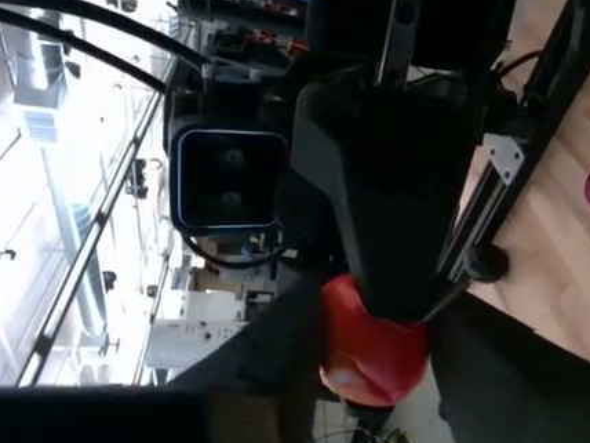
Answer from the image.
Of the point at x=568, y=21 and the point at x=90, y=200, the one nearer the lens is the point at x=568, y=21.
The point at x=556, y=109 is at a depth of 20 in.
distance from the point at x=93, y=173 to the point at x=568, y=21 is roughly 171 in
The distance of the point at x=532, y=312 from the point at x=90, y=200 is about 168 in.
Comparing the point at x=364, y=239 with the point at x=532, y=312, the object at greater depth is the point at x=532, y=312.
